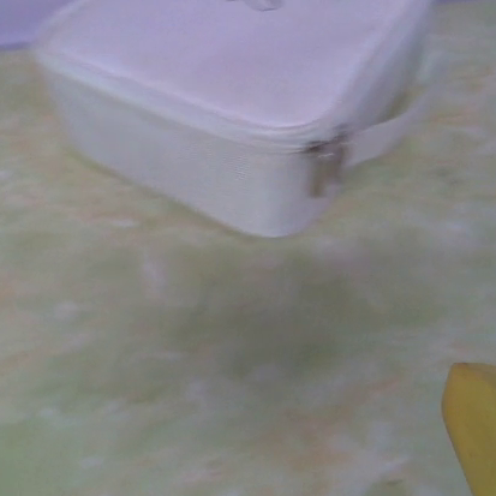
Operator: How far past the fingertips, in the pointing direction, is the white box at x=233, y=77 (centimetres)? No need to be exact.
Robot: About 21 cm along the axis.
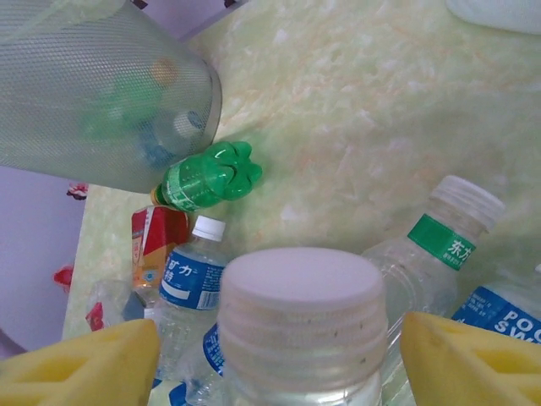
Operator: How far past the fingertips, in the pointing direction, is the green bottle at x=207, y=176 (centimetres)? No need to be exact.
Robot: About 24 cm along the axis.
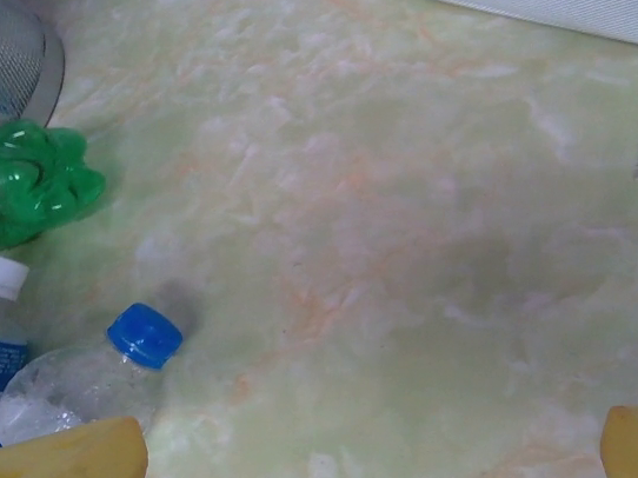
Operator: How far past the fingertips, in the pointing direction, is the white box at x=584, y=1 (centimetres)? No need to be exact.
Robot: About 17 cm along the axis.
